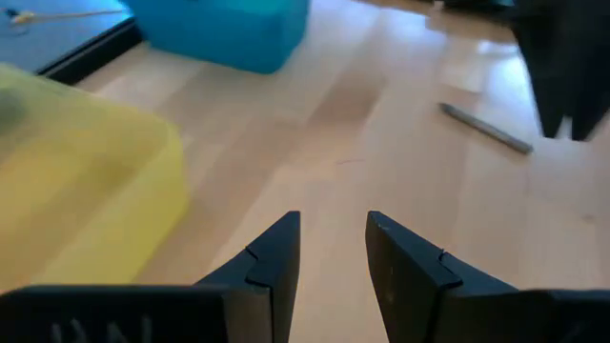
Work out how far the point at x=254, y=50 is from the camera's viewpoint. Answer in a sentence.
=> I'd estimate 31.1 cm.
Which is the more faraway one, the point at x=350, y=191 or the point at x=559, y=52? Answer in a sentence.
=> It would be the point at x=350, y=191.
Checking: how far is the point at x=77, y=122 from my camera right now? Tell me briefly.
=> Around 23.1 cm.
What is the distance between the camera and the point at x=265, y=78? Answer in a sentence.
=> The depth is 32.9 cm.
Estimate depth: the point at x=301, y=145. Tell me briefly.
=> 27.0 cm, roughly.
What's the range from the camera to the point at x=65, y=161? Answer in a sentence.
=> That's 25.2 cm.
